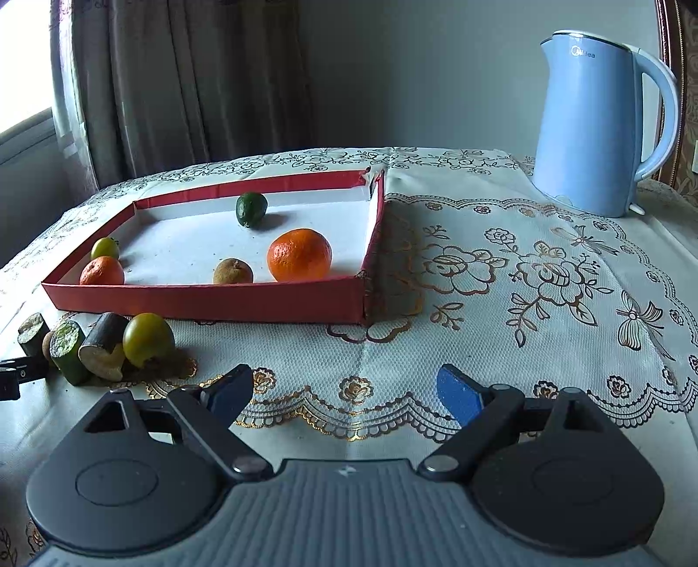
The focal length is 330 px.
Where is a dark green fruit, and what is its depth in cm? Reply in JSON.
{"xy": [251, 209], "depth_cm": 29.9}
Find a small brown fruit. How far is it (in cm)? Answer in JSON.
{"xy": [233, 271], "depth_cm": 21.0}
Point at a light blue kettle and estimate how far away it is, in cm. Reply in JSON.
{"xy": [597, 126], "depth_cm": 25.6}
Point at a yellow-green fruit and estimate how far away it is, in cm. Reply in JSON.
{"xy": [148, 339], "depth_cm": 16.4}
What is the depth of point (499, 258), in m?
0.240
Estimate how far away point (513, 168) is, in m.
0.421
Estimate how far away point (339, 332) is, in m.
0.194
